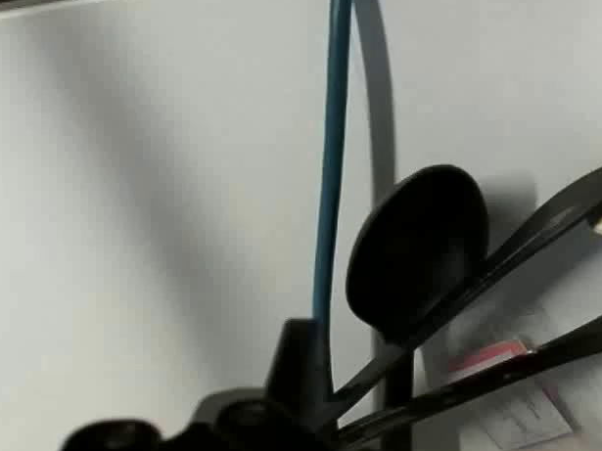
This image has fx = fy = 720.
Tell me the distance between the camera and the spot at pixel column 185, row 29.
The spot at pixel column 185, row 29 sits about 31.6 centimeters away.
How far from the camera would you say the spot at pixel column 420, row 102 is?
Around 30.5 centimeters.
Could you check which is nearer to the camera, the spot at pixel column 133, row 402 or the spot at pixel column 574, row 94?
The spot at pixel column 574, row 94 is closer to the camera.
